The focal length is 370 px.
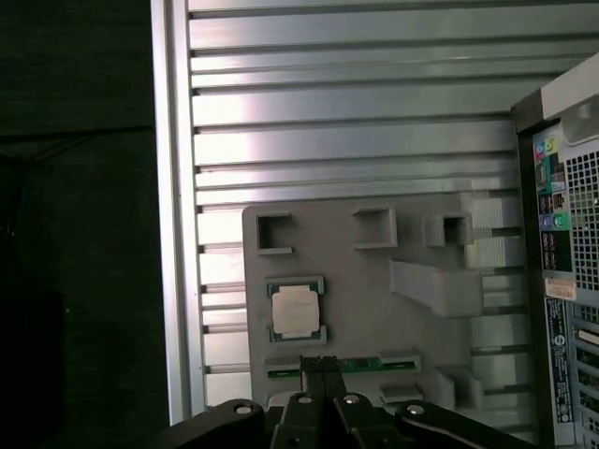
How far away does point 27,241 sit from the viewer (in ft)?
3.923

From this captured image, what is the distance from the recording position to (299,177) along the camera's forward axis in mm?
375

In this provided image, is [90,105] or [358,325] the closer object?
[358,325]

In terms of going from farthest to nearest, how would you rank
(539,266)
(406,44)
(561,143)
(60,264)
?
(60,264) → (406,44) → (539,266) → (561,143)

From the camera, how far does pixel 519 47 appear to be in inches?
15.03

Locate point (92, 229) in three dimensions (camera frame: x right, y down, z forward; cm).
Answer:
(-67.0, 0.4, 120.3)

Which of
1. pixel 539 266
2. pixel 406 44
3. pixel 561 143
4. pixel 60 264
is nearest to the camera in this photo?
pixel 561 143

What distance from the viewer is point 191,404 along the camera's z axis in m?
0.367

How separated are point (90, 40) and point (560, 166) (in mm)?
1411

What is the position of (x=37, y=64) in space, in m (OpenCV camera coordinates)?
(-0.865, -0.547, 1.222)

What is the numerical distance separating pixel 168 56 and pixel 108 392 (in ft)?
3.830

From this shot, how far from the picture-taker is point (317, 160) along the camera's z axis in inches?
14.77

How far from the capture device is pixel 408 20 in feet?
1.250

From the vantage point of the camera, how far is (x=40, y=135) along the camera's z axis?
1.086 metres

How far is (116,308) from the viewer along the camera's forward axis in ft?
3.908

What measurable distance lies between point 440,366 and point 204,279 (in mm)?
249

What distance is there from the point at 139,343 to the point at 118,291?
18.2 centimetres

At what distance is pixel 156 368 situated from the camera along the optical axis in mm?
1183

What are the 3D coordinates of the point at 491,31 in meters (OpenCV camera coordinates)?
(0.202, -0.205, 0.382)

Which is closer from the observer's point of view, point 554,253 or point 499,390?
point 554,253

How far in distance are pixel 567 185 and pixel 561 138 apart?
42 mm

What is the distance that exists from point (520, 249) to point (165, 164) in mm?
370

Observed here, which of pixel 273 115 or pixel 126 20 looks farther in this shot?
pixel 126 20
